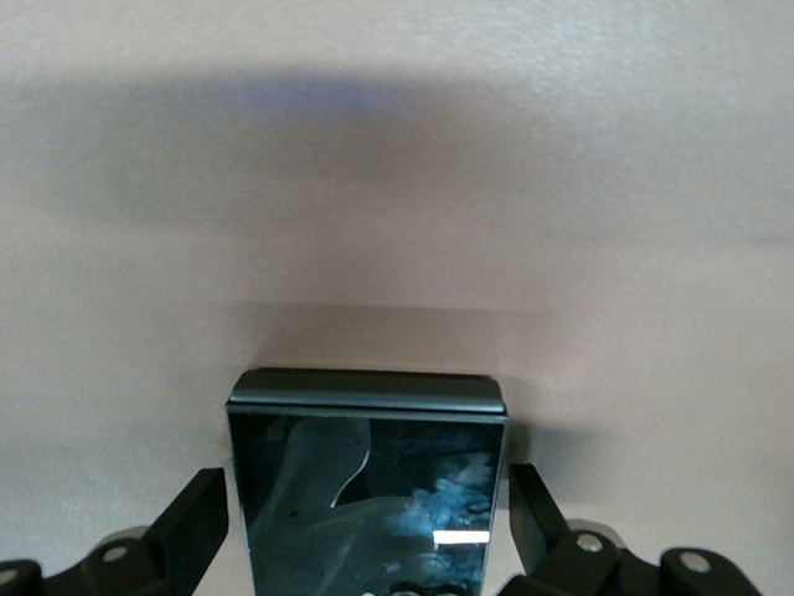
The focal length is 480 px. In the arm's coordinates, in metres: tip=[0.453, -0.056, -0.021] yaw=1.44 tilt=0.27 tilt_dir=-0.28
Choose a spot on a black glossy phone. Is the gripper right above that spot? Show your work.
Black glossy phone: pixel (367, 497)
Going straight down, the gripper lands at: (368, 474)
Gap right in the picture ~ 0.004 m
Gap up in the picture ~ 0.018 m (as if seen from straight overhead; perspective puts the point's pixel below the landing spot)
Picture right, in the arm's axes = (cos(yaw), sin(yaw)) = (cos(1.44), sin(1.44)) = (0.130, 0.991)
Picture up, in the arm's axes = (-sin(yaw), cos(yaw)) = (-0.991, 0.130)
Move = gap right * picture right + gap up * picture up = 0.004 * (0.130, 0.991) + 0.018 * (-0.991, 0.130) = (-0.017, 0.006) m
Goal = tip + move = (0.453, -0.056) + (-0.017, 0.006) = (0.436, -0.050) m
Distance to move = sqrt((-0.017)**2 + 0.006**2) = 0.018 m
Lined up (within 0.02 m)? 0.018 < 0.02, so yes
